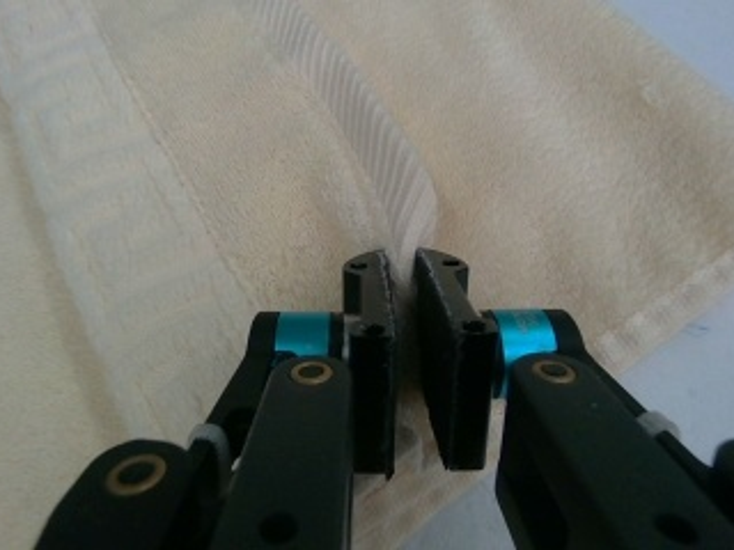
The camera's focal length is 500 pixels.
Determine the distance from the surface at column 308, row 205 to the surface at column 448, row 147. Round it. Looks like 4 cm.
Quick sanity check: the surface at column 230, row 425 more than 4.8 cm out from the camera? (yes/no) Yes
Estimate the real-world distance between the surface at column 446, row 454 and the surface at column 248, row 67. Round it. 14 cm
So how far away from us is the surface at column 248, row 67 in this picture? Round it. About 17 cm.
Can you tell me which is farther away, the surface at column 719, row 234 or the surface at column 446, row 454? The surface at column 719, row 234 is the more distant one.
